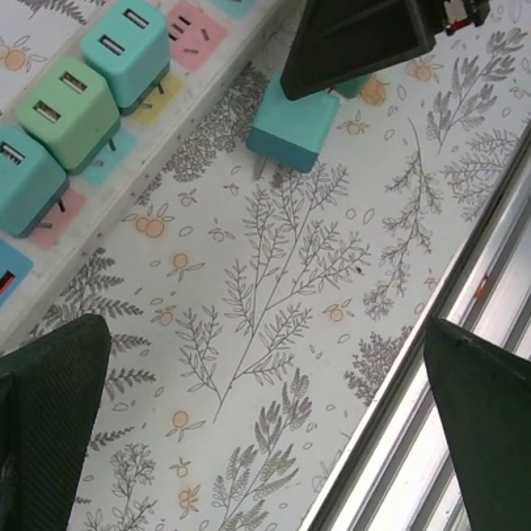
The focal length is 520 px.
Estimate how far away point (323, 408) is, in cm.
29.5
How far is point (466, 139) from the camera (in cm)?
33.3
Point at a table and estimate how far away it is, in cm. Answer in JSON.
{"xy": [279, 287], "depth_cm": 30.4}
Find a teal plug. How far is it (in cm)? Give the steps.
Position in the image: (295, 130)
Endpoints: (259, 109), (325, 137)
Apparent size = sqrt((325 - 259)^2 + (137 - 109)^2) = 72 px
Actual size ≈ 4.1 cm
Depth = focal length * actual size / apparent size = 520 * 4.1 / 72 = 29.6 cm
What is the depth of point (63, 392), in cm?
11.6
